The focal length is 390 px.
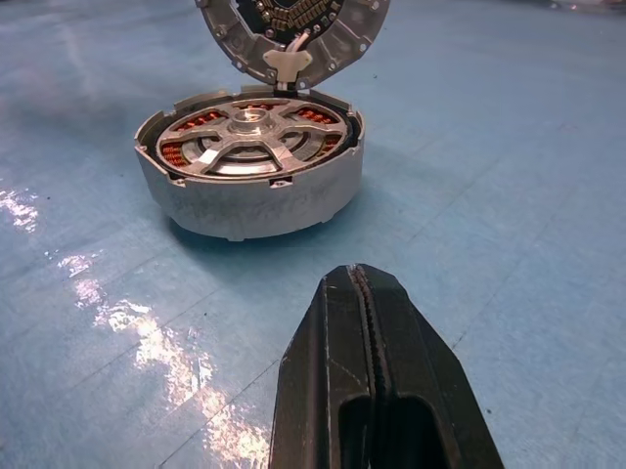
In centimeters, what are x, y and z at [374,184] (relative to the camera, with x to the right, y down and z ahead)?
(3.7, -2.9, 21.5)

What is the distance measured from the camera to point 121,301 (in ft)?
0.527

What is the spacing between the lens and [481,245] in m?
0.172

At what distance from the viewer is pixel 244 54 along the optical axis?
0.198 metres

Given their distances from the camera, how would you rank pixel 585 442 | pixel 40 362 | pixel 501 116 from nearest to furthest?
pixel 585 442, pixel 40 362, pixel 501 116

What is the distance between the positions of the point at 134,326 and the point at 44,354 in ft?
0.104

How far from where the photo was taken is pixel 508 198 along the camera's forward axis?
197 mm

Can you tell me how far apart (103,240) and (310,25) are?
0.480ft

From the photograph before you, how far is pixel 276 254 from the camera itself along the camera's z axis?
6.94 inches

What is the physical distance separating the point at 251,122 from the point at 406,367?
142mm

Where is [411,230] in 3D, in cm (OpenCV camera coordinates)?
(4.9, -0.3, 18.3)

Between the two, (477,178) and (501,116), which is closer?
(477,178)

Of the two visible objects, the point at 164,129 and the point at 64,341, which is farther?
the point at 164,129

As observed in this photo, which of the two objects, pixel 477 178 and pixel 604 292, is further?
pixel 477 178

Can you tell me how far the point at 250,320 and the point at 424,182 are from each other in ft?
0.406

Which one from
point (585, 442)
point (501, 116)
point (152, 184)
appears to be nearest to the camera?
point (585, 442)

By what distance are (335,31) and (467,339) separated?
14.5cm

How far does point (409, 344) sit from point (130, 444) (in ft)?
0.313

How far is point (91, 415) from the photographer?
0.122 metres

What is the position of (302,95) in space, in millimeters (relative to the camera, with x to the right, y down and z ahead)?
(-3, -74, 204)

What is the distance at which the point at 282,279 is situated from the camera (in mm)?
164

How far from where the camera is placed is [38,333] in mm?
148

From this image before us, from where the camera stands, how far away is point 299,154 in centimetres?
17.0
